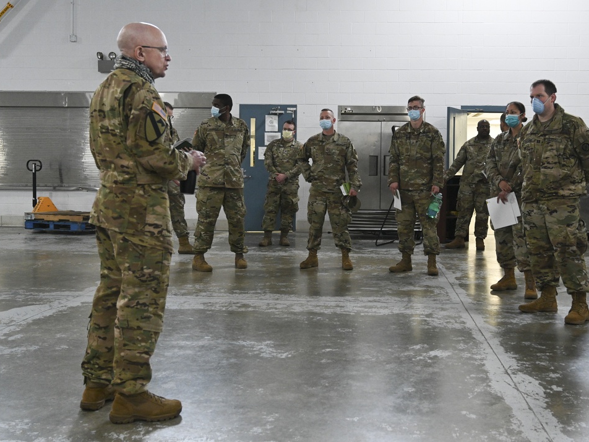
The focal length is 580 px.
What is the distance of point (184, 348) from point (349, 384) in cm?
103

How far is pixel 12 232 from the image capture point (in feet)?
31.1

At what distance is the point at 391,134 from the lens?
31.3 feet

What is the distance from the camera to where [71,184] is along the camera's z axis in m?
10.2

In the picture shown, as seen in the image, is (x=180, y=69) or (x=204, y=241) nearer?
(x=204, y=241)

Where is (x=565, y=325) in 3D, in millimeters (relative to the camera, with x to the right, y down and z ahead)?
(1799, 695, 3883)

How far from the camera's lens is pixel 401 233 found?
5956 mm

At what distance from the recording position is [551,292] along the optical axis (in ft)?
13.9

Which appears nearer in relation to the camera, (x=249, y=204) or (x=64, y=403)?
(x=64, y=403)

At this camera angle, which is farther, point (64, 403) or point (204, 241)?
point (204, 241)

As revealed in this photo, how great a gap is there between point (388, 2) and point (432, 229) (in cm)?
542

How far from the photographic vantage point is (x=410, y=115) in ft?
19.0

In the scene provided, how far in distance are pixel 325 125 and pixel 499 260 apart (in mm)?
2319

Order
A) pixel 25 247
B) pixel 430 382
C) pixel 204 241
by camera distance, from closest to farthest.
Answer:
pixel 430 382 < pixel 204 241 < pixel 25 247

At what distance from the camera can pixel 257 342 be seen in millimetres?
3424

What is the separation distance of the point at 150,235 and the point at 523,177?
298 cm

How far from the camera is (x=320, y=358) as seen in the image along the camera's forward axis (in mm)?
3138

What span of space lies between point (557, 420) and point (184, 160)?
6.01 ft

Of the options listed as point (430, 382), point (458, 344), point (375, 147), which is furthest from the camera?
point (375, 147)

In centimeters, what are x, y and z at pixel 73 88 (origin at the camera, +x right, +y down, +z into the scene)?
(-384, -231, 1013)

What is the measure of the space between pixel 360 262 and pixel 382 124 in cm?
348

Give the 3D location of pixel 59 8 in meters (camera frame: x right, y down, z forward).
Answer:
(-4.08, -3.68, 10.11)

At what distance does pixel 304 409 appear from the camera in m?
2.44
